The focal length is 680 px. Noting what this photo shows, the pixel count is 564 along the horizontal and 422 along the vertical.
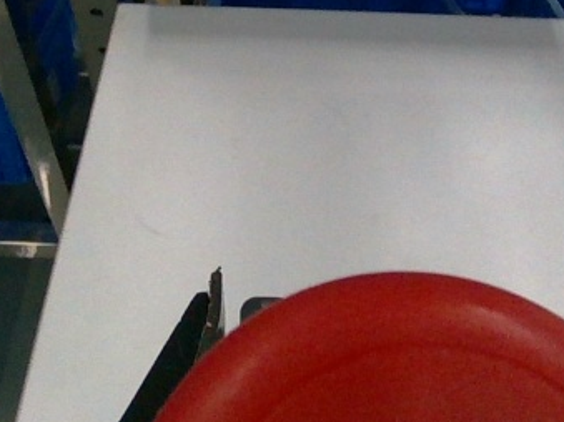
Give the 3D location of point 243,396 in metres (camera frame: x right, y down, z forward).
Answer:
(-0.005, 0.022, 0.079)

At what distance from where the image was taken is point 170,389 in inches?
3.04

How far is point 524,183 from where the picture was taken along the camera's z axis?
16.49 inches

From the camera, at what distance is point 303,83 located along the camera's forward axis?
46.1 centimetres

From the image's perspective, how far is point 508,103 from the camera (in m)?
0.459

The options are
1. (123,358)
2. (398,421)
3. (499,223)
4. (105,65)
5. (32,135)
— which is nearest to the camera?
(398,421)

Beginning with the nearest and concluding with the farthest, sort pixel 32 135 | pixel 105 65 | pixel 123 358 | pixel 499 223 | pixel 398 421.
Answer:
pixel 398 421, pixel 123 358, pixel 499 223, pixel 105 65, pixel 32 135

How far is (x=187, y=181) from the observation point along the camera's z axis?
408mm

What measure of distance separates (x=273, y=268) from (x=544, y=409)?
0.304 metres

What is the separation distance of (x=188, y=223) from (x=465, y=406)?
31.9 cm

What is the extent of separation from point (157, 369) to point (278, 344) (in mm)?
15

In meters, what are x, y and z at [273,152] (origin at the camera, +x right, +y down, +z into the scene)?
(-0.006, -0.038, 0.425)

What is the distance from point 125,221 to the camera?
0.389 meters

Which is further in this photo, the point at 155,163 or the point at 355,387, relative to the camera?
the point at 155,163

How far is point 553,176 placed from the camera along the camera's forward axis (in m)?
0.422

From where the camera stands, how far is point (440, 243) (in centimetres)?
39.0

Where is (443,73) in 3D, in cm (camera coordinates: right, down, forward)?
(11.4, -9.8, 47.3)

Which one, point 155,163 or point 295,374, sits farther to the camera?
point 155,163

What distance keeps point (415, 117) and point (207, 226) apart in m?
0.161

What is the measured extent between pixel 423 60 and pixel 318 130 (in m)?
0.105

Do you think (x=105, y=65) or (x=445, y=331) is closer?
(x=445, y=331)

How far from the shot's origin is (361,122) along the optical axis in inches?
17.43

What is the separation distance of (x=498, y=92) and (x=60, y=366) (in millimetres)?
332
